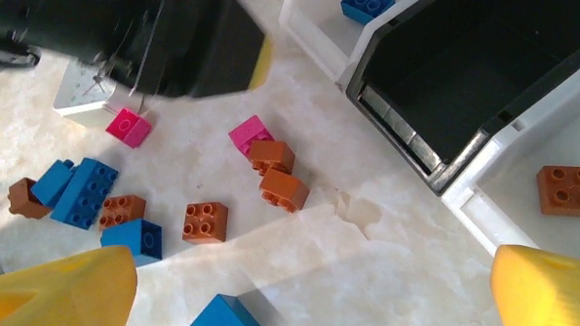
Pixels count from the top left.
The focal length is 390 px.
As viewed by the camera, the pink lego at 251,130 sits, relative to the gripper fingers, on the left.
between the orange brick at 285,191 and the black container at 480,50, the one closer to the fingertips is the orange brick.
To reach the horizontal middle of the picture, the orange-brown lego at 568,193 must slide left.
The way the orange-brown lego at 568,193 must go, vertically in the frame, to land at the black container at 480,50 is up.
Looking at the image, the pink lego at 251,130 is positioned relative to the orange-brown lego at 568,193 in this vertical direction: up.
